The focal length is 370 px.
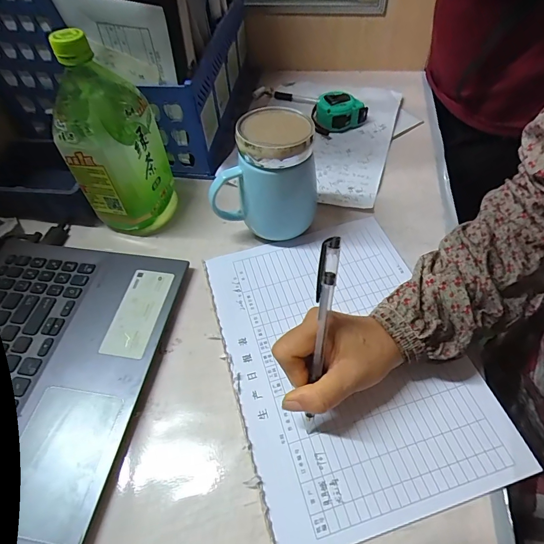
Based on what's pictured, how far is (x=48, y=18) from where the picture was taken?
1.231 feet

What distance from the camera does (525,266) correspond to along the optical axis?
0.296 meters

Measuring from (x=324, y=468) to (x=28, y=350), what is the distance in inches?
11.35

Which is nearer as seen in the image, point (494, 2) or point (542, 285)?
point (542, 285)

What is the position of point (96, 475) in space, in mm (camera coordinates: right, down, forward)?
(-137, 159, 288)

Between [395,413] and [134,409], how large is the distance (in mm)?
224

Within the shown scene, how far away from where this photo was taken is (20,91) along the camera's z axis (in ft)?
1.479

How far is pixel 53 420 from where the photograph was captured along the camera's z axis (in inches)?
12.30

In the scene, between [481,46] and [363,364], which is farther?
[481,46]

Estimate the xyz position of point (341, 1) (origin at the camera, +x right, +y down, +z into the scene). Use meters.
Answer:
(0.115, -0.446, 0.609)

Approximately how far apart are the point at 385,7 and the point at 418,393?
60.2 centimetres

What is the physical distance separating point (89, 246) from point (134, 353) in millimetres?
157

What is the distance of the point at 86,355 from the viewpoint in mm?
344

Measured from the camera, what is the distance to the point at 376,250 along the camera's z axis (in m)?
0.418

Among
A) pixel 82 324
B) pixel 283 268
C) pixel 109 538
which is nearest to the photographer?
pixel 109 538

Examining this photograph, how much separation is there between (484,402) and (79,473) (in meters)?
0.334

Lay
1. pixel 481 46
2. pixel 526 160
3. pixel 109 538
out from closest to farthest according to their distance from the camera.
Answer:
pixel 109 538
pixel 526 160
pixel 481 46

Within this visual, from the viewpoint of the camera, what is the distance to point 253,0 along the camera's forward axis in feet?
2.016

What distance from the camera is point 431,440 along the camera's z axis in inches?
11.75

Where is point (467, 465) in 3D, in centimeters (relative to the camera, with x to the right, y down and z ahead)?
(15.2, 15.0, 28.7)

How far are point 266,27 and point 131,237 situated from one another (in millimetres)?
438

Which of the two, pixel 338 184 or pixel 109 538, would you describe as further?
pixel 338 184

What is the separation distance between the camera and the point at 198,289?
40.1cm
